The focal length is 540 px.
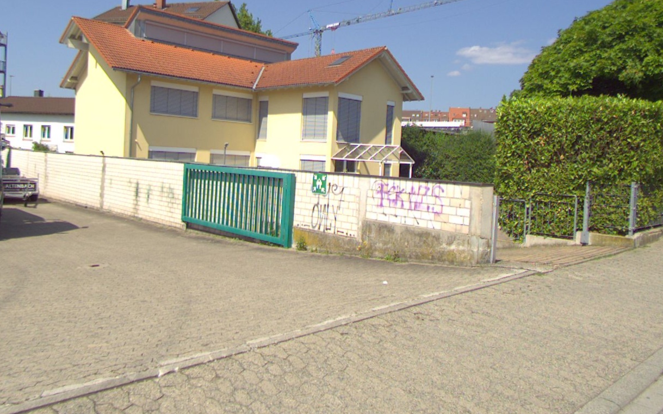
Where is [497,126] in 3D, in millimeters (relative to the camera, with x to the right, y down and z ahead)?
(3764, -1790, 12801)

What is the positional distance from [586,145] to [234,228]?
772 cm

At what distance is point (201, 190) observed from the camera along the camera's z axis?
13512 millimetres

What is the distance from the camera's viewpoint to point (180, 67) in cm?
2772

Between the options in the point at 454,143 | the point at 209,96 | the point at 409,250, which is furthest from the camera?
the point at 454,143

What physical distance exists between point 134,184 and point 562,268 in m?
12.5

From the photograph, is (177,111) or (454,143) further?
(454,143)

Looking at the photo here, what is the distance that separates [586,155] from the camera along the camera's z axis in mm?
11418

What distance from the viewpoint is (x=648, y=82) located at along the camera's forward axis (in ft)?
43.5

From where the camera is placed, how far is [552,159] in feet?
39.0

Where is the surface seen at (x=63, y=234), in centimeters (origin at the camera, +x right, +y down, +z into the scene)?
(-643, 66, 1236)

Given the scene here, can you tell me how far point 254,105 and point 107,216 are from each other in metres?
16.0

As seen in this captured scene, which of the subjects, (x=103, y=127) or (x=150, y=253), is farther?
(x=103, y=127)

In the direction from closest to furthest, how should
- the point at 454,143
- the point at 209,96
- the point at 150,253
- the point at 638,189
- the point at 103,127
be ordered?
the point at 150,253 < the point at 638,189 < the point at 103,127 < the point at 209,96 < the point at 454,143

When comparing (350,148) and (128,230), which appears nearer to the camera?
(128,230)

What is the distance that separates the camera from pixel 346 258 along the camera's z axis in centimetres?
965

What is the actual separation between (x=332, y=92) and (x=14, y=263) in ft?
68.0

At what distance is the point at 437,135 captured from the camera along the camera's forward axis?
34912 mm

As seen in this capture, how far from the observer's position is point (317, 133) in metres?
28.1

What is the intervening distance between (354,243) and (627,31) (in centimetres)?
819

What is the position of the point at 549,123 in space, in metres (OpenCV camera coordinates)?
(4.50, -1.71, 11.81)

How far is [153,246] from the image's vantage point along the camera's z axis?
1091cm

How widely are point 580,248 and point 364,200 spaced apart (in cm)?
415
